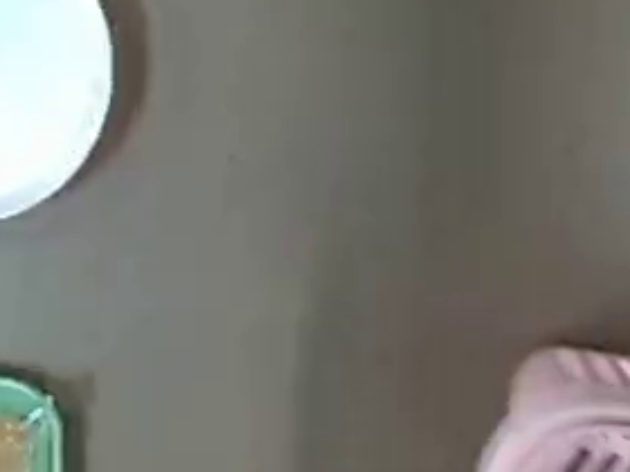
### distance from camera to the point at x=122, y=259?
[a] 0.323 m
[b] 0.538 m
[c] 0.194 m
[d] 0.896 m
[b] 0.538 m

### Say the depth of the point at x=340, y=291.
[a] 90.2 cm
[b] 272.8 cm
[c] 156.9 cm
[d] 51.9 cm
[d] 51.9 cm

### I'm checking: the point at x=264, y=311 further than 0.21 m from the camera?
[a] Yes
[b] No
[a] Yes

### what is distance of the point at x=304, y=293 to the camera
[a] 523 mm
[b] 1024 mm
[a] 523 mm

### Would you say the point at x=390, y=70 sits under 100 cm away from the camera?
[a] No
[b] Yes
[b] Yes

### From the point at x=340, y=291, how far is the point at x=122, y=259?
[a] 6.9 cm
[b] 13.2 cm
[b] 13.2 cm

